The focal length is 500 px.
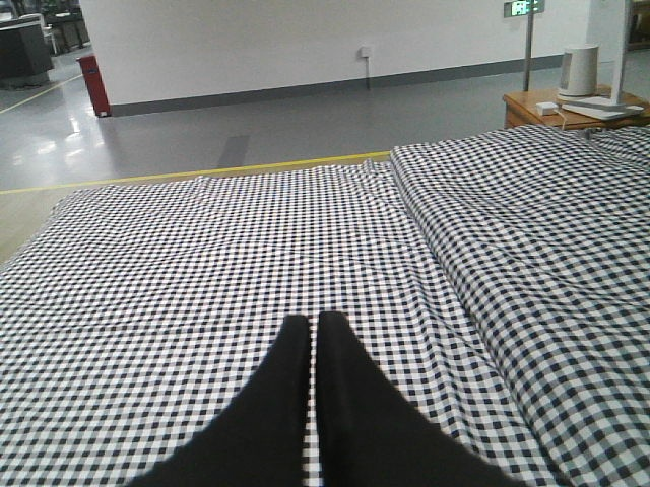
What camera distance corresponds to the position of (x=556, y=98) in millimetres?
1879

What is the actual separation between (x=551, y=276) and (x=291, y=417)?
79.3 centimetres

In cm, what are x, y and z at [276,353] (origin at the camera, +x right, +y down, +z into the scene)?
(-0.7, 2.4, 9.4)

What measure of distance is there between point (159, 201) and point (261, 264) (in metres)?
0.522

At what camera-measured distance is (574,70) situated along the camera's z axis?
1.827 m

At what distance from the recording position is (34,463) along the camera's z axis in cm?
66.6

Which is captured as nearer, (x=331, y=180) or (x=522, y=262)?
(x=522, y=262)

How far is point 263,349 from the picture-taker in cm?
81.5

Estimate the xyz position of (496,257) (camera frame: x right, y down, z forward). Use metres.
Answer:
(0.305, 0.056, 0.849)

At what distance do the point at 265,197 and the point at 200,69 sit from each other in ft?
11.480

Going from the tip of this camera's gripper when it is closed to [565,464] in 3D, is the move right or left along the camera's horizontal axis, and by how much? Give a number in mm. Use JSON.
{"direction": "right", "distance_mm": 266}

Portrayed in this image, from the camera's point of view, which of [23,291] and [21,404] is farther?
[23,291]

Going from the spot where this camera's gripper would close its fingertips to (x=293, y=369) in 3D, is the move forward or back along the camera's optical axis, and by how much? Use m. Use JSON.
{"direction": "back", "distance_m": 0.031}

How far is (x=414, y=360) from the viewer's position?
29.66 inches

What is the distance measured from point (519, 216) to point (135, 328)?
0.745m

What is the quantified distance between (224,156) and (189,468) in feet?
11.108

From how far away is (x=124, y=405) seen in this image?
2.438ft

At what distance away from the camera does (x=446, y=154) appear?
1.322m

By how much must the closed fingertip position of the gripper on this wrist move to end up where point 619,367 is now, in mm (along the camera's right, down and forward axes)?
(354, 137, 471)

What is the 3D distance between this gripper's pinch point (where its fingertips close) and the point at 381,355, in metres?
0.678

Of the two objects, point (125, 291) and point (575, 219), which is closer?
point (575, 219)

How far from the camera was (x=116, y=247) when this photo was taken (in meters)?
1.211

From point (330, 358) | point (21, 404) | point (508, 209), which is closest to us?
point (330, 358)

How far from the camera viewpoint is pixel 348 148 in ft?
10.632

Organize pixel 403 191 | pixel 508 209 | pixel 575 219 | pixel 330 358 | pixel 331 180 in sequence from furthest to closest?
1. pixel 331 180
2. pixel 403 191
3. pixel 508 209
4. pixel 575 219
5. pixel 330 358

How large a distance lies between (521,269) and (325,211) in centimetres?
54.7

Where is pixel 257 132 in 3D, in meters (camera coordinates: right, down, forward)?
(-0.423, -0.688, 3.769)
